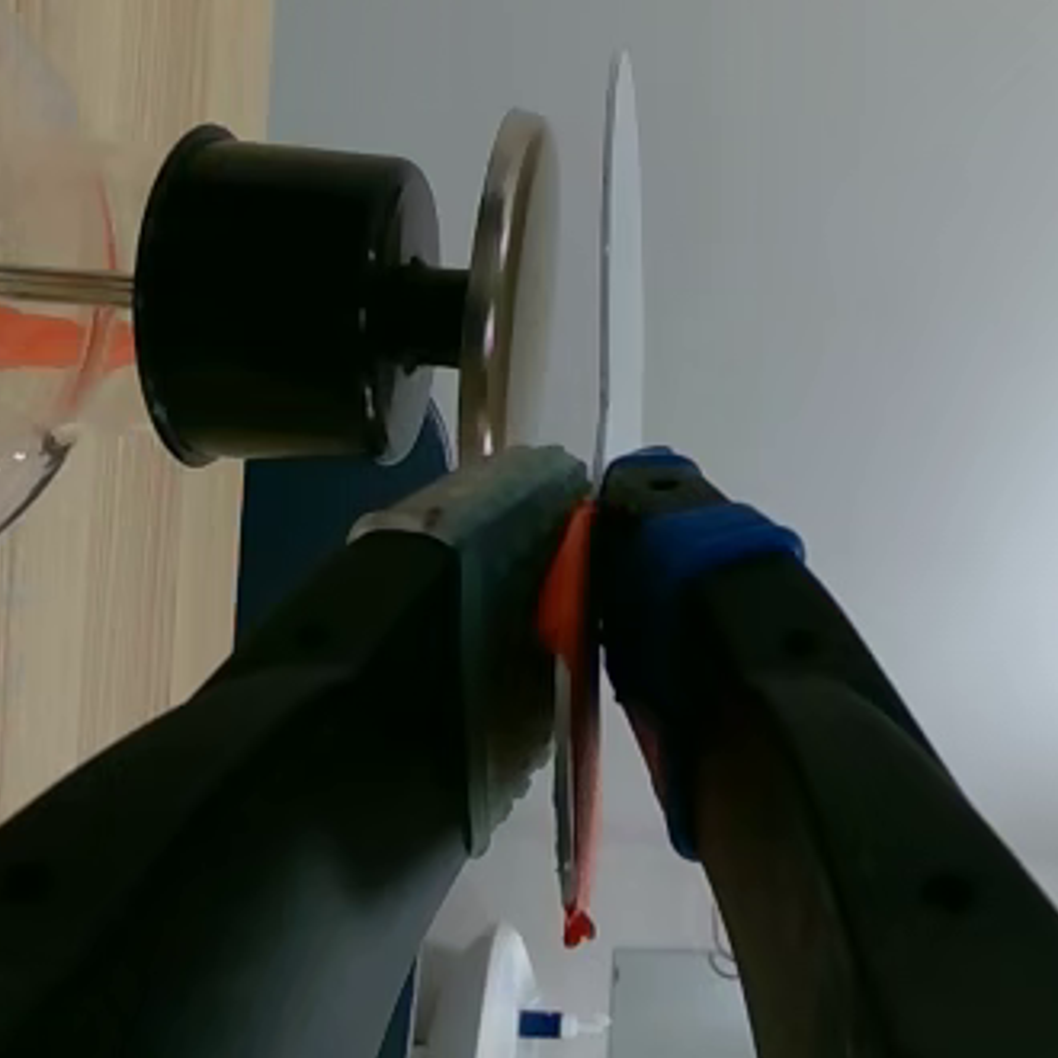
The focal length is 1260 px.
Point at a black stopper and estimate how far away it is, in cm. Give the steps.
Position in the image: (296, 306)
Endpoints: (282, 454), (316, 151)
Size in pixels = √((316 − 282)² + (454 − 151)²) = 305 px
Real size ≈ 3.4 cm
Depth = focal length × real size ÷ size in pixels = 1260 × 3.4 ÷ 305 = 14.0 cm
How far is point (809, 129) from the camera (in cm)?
115.2
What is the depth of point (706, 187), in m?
1.210
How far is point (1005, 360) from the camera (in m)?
1.402
